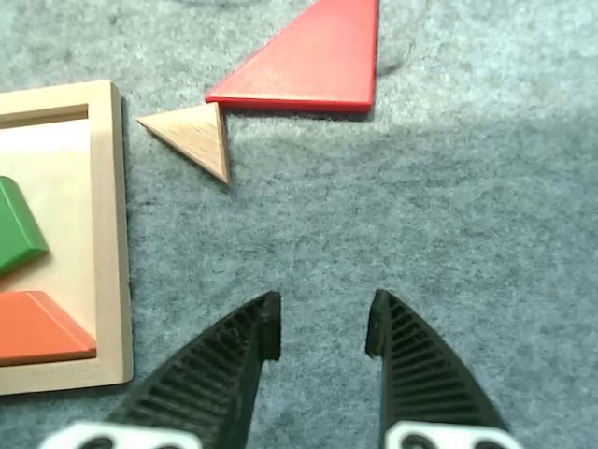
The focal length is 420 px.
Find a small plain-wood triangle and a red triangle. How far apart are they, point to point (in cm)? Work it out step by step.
Small plain-wood triangle: at (194, 134), depth ~ 16.8 cm
Red triangle: at (314, 61), depth ~ 17.1 cm
Offset in the image plane ~ 5.6 cm
Depth offset = 17.1 - 16.8 = 0.3 cm
Straight-line distance = sqrt(offset in the image plane**2 + depth offset**2) = sqrt(5.6**2 + 0.3**2) = 5.6 cm
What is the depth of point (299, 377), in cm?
16.1
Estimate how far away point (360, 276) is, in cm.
16.6
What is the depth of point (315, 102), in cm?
16.9
